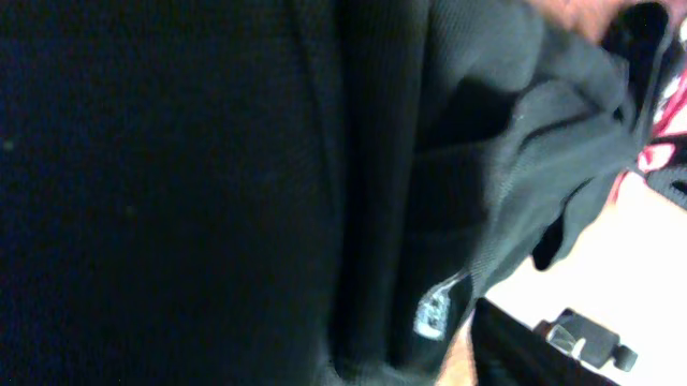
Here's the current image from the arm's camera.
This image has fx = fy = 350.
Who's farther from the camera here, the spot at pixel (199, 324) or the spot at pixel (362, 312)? I'd go with the spot at pixel (362, 312).
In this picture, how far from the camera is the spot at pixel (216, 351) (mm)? That's 68 mm.
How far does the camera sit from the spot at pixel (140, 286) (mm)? Depth: 61 mm.
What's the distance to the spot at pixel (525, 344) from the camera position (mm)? I'd estimate 66 mm.
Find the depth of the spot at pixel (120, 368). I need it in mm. 59 mm.
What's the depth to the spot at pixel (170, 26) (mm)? The spot at pixel (170, 26) sits about 60 mm away.
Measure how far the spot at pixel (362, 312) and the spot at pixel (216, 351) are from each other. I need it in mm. 36 mm
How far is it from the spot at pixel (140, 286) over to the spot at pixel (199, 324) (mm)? ~13 mm
